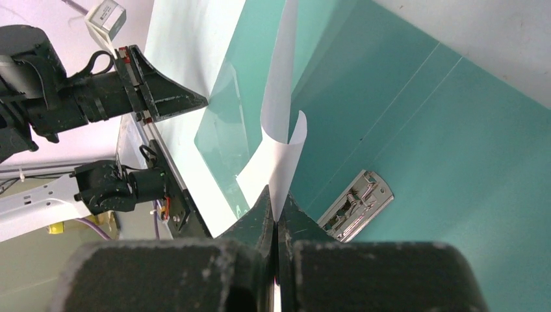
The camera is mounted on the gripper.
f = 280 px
depth check: the folder at column 416, row 130 beyond the spot at column 337, row 129?
=> No
The spot at column 357, row 67 and the spot at column 268, row 60: which one is nearer to the camera?
=> The spot at column 357, row 67
Say how far the spot at column 281, row 195 is from the folder at column 416, row 130. Report lengths in mm. Roughly is fine.
=> 147 millimeters
how far past the spot at column 281, row 195 is the spot at column 381, row 86, depth-wise
Report lengths in mm. Roughly is fine.
=> 112 millimeters
What is the distance between the camera and the spot at column 396, row 140 in mm? Roughly is fine.
=> 228 millimeters
Tell me if the spot at column 169, row 36 is beyond 250 millimeters from the camera.
=> Yes
